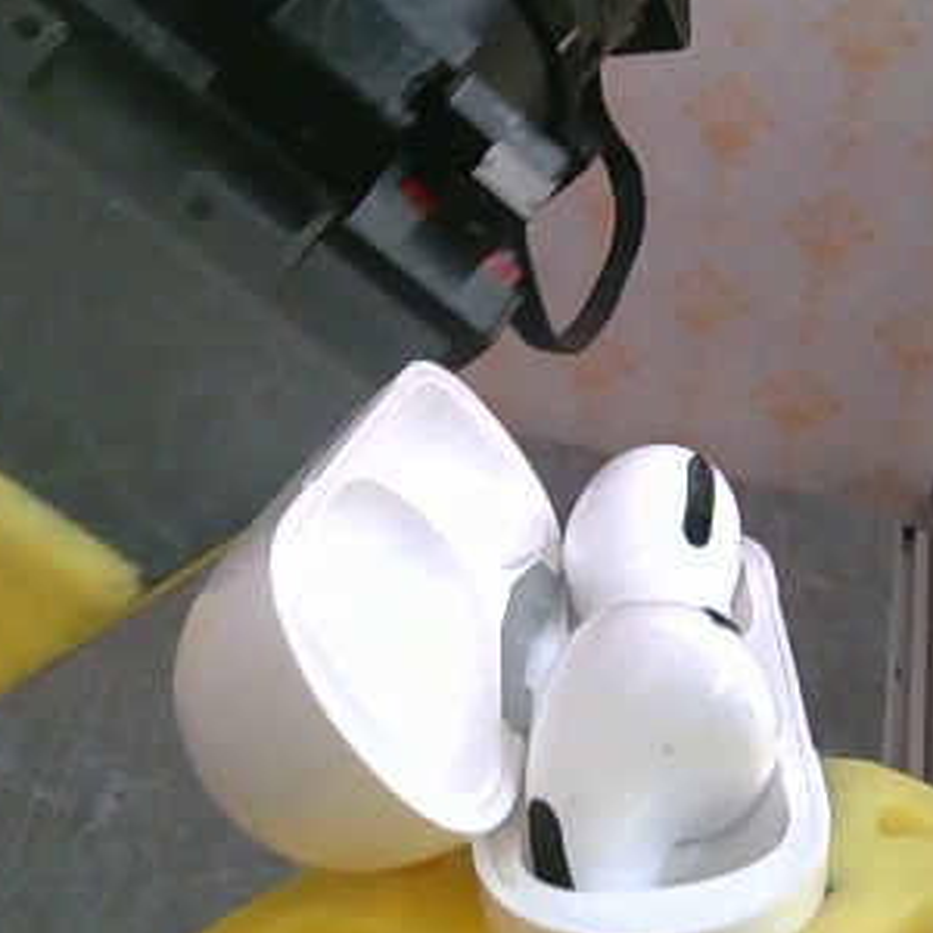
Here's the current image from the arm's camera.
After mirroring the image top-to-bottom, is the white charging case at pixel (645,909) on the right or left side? right
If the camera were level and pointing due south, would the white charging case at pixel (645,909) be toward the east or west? west
